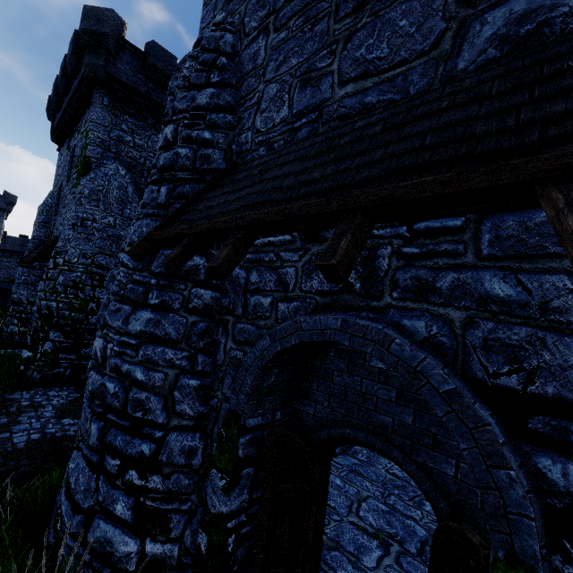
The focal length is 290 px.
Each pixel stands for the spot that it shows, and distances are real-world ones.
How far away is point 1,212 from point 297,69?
6507cm

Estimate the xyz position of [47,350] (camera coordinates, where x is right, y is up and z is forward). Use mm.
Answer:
(-10123, -2706, 12109)

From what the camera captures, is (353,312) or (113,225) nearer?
(353,312)

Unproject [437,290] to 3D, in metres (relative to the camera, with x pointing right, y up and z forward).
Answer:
(1.31, -0.04, 2.49)

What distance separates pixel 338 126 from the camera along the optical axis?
328cm

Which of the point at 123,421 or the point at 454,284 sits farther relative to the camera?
the point at 123,421

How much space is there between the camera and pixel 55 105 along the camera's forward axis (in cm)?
1842

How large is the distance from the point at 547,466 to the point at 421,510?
6.55 m

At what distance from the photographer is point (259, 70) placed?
4.75 metres

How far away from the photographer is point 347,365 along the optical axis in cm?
409

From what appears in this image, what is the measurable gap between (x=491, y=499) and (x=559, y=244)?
184cm

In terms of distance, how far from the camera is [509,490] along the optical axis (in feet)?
6.40

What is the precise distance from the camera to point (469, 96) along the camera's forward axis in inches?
84.3

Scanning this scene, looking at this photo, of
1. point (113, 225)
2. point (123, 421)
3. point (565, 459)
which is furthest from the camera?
point (113, 225)

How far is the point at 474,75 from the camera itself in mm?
2354

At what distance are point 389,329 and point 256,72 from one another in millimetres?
4744

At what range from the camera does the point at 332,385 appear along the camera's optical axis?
13.8 ft

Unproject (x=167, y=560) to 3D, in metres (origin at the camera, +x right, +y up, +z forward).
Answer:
(-1.66, -3.83, 4.01)

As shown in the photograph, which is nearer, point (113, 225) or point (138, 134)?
point (113, 225)

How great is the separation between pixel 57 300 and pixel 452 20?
602 inches

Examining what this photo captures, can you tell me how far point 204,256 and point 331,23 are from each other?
3693 millimetres

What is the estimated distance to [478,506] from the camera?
2.91 m

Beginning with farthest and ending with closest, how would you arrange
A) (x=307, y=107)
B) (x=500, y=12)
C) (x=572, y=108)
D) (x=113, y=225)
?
(x=113, y=225)
(x=307, y=107)
(x=500, y=12)
(x=572, y=108)
